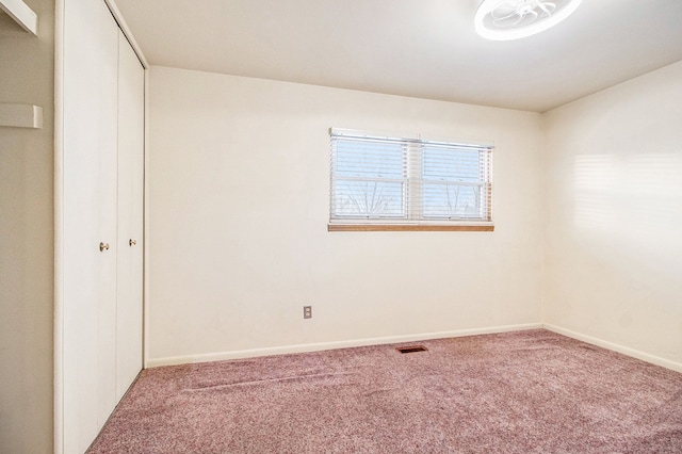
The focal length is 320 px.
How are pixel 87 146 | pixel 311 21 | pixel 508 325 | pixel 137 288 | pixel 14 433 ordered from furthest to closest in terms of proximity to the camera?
pixel 508 325 > pixel 137 288 > pixel 311 21 > pixel 87 146 > pixel 14 433

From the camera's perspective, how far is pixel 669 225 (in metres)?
2.56

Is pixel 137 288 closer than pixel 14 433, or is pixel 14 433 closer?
pixel 14 433

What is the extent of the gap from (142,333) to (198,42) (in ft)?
7.26

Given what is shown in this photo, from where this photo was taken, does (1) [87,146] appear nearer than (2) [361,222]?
Yes

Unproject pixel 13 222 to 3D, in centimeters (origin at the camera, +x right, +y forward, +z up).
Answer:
(-135, 131, 2)

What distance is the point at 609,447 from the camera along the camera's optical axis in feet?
5.31

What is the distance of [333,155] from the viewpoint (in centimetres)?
296

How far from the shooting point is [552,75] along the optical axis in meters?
2.68

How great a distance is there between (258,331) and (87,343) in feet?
4.45

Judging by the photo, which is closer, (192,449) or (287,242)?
(192,449)

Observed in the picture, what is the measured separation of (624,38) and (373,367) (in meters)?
2.95

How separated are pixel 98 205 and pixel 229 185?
3.54 feet

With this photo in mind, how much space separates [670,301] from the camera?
8.35ft

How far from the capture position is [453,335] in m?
3.26

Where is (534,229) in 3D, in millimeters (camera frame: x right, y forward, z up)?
(2189, 3584, -30)

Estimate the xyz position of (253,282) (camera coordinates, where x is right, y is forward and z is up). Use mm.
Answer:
(-765, 2754, -487)

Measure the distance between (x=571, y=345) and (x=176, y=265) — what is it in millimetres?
3684

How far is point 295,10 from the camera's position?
1896 mm

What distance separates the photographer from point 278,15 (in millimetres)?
1945

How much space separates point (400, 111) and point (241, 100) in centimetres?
151

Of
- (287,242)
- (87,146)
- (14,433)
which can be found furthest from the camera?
(287,242)

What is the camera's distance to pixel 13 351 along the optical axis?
4.26 ft
